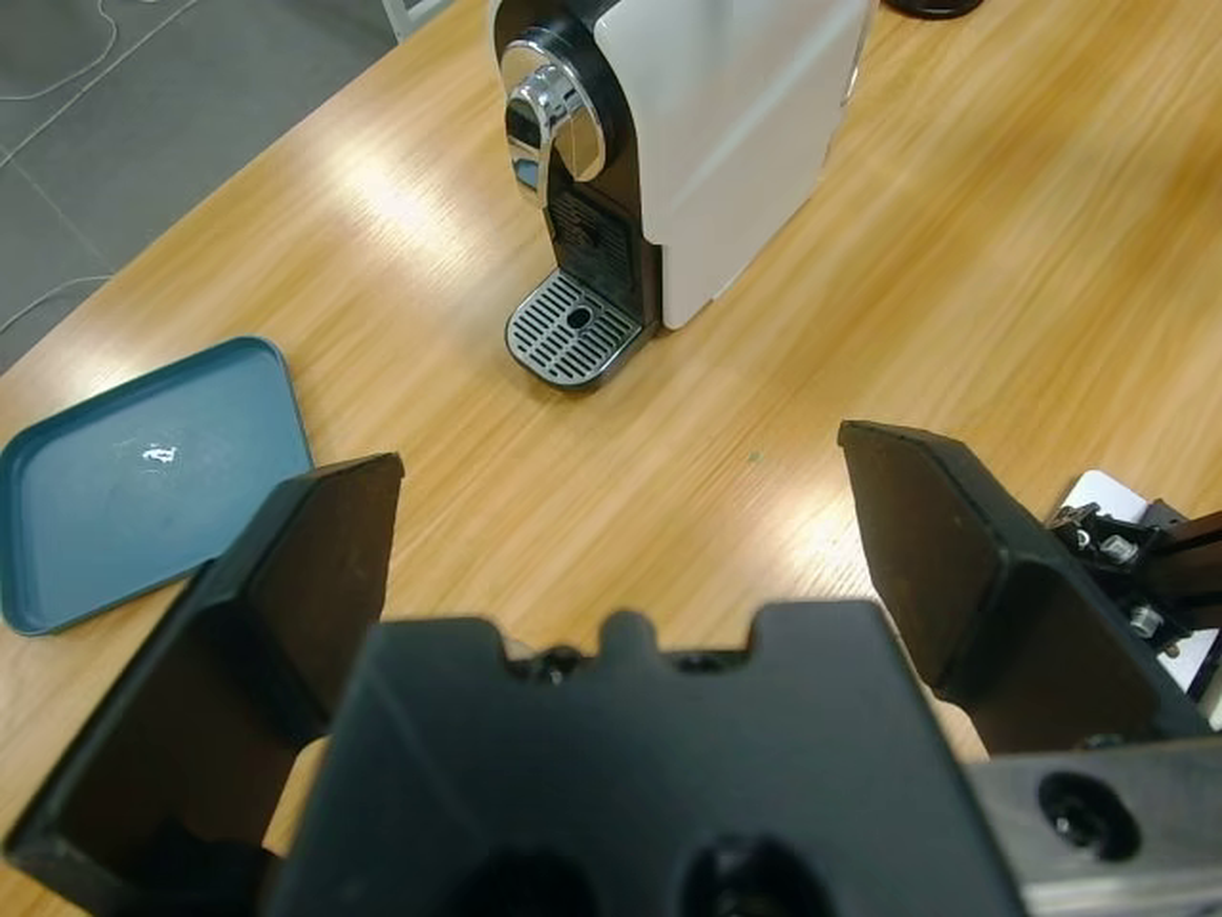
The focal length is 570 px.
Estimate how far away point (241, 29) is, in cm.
171.2
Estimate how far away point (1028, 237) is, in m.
0.426
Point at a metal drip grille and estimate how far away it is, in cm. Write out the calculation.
Pixel: (566, 333)
Opposite edges: (539, 376), (597, 295)
Size in the image = √((597 - 539)² + (376 - 295)²) = 100 px
Real size ≈ 7.5 cm
Distance = focal length × real size / size in the image = 570 × 7.5 / 100 = 42.8 cm
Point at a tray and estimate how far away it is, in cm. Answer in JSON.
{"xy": [134, 486], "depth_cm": 41.2}
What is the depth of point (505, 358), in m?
0.428
